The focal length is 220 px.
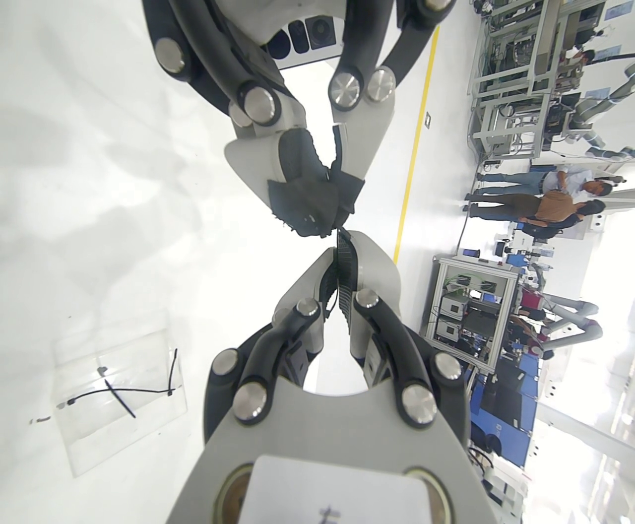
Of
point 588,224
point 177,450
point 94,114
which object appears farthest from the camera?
point 588,224

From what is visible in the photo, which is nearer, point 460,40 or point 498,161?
point 460,40

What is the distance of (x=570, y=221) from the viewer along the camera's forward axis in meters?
3.03

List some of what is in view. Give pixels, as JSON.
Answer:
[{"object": "zip tie", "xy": [331, 305]}, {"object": "clear flat tray", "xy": [74, 447]}]

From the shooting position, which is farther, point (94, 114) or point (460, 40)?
point (460, 40)

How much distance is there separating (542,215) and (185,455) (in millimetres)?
4013

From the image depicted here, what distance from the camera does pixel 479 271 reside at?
2820 mm

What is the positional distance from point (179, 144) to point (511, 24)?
15.313 feet

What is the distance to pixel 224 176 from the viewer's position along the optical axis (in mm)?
298

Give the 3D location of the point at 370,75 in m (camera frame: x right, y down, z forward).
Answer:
(0.011, -0.053, 0.069)

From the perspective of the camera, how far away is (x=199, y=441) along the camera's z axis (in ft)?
1.11

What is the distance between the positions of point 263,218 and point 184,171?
12.0 cm

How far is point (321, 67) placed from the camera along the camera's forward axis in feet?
1.26

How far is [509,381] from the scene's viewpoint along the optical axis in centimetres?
269.9

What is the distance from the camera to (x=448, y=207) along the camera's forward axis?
3239mm

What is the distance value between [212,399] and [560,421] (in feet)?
21.77

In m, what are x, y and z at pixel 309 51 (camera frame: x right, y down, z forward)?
(-0.018, -0.126, 0.144)

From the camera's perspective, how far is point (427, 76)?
2.06 metres
